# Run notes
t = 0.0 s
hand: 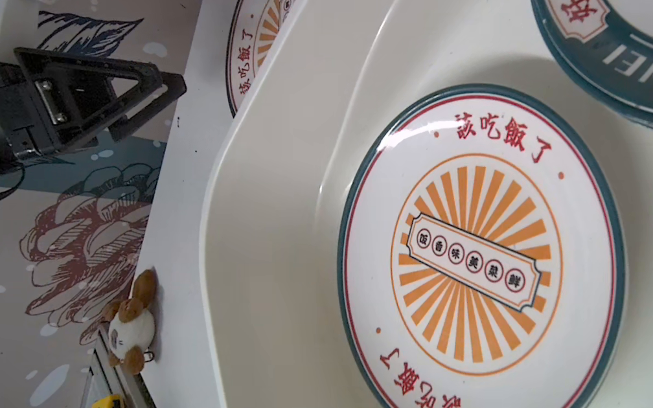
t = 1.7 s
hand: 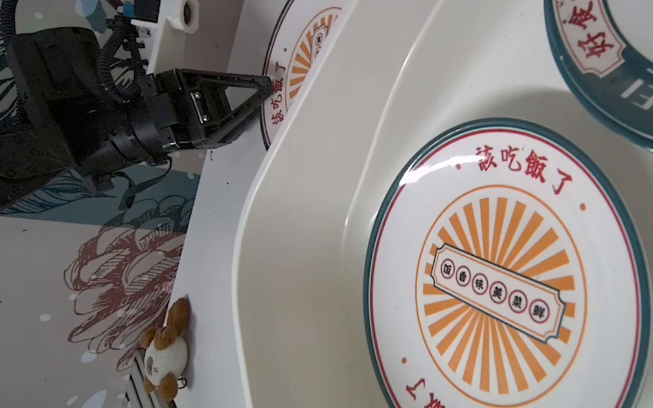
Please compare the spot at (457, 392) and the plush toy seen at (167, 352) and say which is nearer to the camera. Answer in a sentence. It's the spot at (457, 392).
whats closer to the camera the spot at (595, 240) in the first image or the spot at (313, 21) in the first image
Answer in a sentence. I'd say the spot at (595, 240) in the first image.
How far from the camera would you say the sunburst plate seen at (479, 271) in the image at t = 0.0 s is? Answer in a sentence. The camera is 22.5 centimetres from the sunburst plate seen at (479, 271) in the image at t = 0.0 s.
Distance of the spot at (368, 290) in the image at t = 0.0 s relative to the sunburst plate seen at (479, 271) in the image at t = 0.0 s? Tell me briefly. Roughly 8.3 centimetres in a straight line.
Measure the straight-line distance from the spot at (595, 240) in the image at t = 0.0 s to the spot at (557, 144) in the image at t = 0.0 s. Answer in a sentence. The distance is about 4.5 centimetres.
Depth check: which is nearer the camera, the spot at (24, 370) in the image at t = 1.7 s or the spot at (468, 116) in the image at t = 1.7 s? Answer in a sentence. The spot at (468, 116) in the image at t = 1.7 s is closer.
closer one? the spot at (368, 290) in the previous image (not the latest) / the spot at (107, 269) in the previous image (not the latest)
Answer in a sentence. The closer one is the spot at (368, 290) in the previous image (not the latest).
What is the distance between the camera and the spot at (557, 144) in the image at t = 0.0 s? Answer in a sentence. It's about 18.5 centimetres away.
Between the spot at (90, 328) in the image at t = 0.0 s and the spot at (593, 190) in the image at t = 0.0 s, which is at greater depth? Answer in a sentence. The farther one is the spot at (90, 328) in the image at t = 0.0 s.
